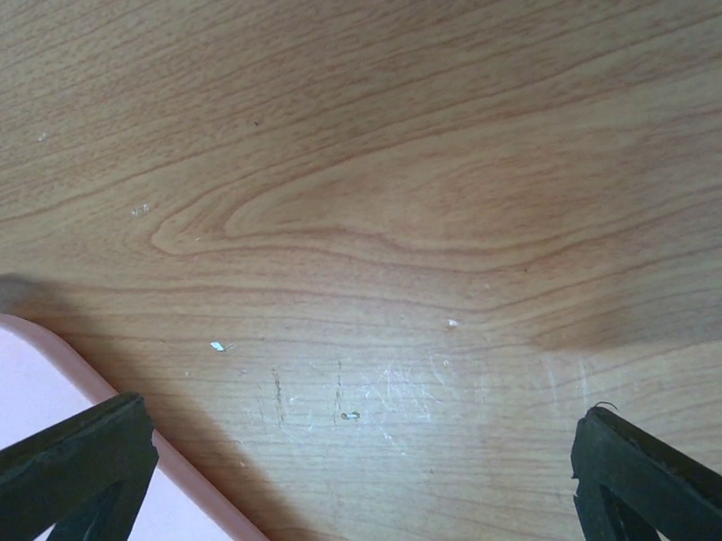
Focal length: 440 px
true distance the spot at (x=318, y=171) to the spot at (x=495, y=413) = 8 cm
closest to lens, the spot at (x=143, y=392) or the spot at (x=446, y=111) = the spot at (x=446, y=111)
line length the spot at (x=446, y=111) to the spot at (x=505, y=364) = 7 cm
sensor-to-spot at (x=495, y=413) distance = 12 cm
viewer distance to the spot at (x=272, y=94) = 11 cm
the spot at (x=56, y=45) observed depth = 12 cm
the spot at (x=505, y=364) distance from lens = 12 cm
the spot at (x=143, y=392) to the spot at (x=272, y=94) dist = 11 cm
